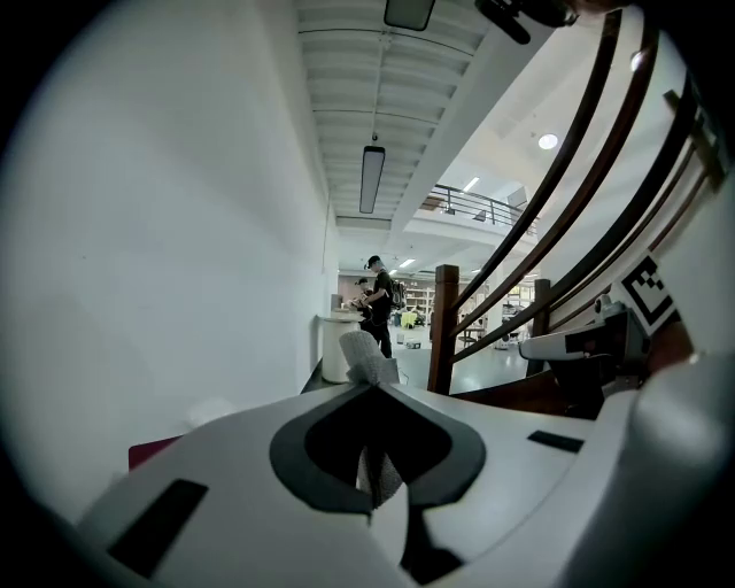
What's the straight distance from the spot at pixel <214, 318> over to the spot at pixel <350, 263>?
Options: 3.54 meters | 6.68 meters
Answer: 6.68 meters
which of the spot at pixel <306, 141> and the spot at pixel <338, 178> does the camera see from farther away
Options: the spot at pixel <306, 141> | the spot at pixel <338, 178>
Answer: the spot at pixel <338, 178>
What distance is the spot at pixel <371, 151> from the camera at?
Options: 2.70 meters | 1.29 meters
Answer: 1.29 meters
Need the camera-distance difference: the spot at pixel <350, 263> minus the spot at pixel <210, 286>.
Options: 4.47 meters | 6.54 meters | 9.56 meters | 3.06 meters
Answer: 6.54 meters
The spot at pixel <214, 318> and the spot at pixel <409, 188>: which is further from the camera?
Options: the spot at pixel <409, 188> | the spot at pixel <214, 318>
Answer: the spot at pixel <409, 188>
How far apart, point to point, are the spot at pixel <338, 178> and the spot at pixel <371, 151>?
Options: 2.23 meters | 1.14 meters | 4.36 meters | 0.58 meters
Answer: 1.14 meters
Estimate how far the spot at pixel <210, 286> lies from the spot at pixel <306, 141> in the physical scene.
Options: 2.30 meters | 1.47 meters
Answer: 1.47 meters
